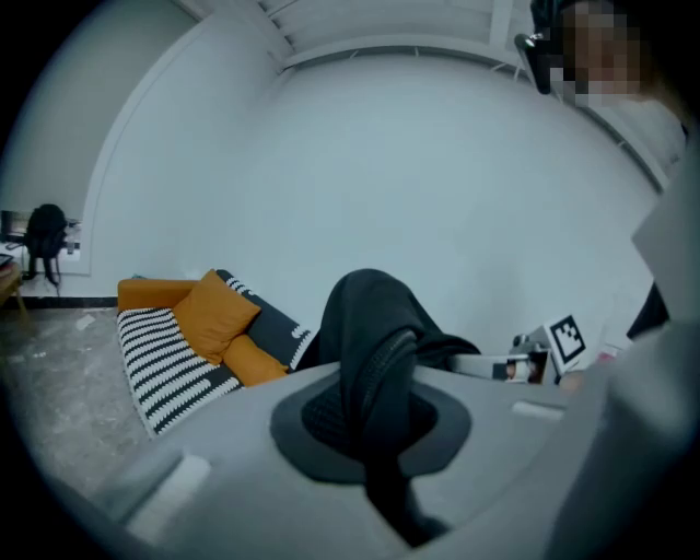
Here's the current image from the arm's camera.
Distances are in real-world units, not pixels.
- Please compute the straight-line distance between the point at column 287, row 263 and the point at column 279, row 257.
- 61 mm.
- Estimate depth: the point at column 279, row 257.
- 796 mm.
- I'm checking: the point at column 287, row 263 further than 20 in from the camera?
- Yep.
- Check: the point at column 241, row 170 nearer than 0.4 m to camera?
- Nope.
